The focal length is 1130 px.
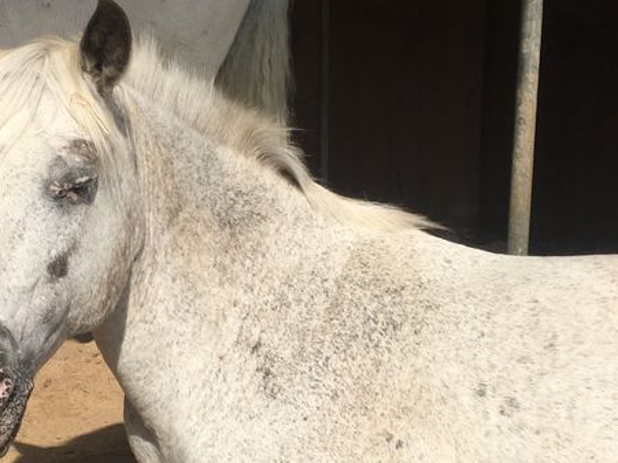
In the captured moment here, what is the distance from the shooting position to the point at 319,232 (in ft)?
9.70

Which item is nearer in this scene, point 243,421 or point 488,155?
point 243,421

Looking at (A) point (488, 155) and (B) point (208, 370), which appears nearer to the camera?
(B) point (208, 370)

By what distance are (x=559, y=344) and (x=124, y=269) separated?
1.05m

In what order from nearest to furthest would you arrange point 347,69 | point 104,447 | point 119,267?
point 119,267
point 104,447
point 347,69

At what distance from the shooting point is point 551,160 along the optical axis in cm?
883

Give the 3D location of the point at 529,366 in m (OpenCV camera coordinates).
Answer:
(0.52, 0.32, 2.72)

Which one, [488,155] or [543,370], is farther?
[488,155]

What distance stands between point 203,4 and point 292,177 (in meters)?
1.96

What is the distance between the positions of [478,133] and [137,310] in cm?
697

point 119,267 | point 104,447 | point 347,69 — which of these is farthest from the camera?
point 347,69

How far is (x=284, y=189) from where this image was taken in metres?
2.98

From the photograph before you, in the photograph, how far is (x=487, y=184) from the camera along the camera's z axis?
9376 millimetres

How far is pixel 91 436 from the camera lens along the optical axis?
4.35 m

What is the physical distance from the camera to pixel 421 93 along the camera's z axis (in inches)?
353

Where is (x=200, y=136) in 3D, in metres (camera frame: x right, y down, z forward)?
(-0.28, -0.24, 2.89)

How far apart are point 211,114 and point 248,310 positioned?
1.71ft

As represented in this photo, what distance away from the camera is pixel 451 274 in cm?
294

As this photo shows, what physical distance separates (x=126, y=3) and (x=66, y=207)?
2.47 metres

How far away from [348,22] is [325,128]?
790 mm

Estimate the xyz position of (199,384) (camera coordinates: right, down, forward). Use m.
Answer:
(-0.27, 0.37, 2.73)

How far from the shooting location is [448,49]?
29.8ft

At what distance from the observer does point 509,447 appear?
2641mm
